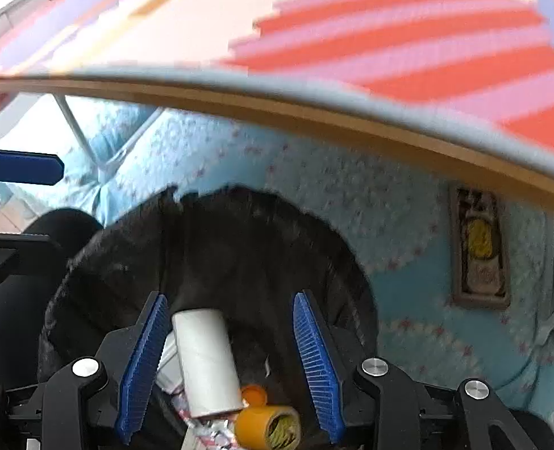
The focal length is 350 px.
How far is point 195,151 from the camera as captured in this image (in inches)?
19.35

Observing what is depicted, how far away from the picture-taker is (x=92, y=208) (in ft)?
1.606

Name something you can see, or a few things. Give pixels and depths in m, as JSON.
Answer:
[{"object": "binned white roll", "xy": [207, 362], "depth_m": 0.308}]

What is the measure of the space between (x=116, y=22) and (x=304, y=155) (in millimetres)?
292

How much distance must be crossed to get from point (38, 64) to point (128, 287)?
0.200 metres

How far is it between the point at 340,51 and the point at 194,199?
0.474 ft

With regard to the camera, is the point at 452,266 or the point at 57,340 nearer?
the point at 57,340

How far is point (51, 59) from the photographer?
0.208 m

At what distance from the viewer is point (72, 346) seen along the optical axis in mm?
229

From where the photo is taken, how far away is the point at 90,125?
1.917 feet

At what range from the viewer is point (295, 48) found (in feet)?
0.492

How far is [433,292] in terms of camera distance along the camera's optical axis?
345mm

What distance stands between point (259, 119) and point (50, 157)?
0.378 feet

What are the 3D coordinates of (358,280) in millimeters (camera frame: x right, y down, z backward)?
(49, 33, -202)

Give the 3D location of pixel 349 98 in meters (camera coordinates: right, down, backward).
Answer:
(0.028, -0.047, -0.123)

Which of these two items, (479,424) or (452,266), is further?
(452,266)

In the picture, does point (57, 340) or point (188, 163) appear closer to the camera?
point (57, 340)

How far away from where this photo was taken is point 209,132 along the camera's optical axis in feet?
1.672
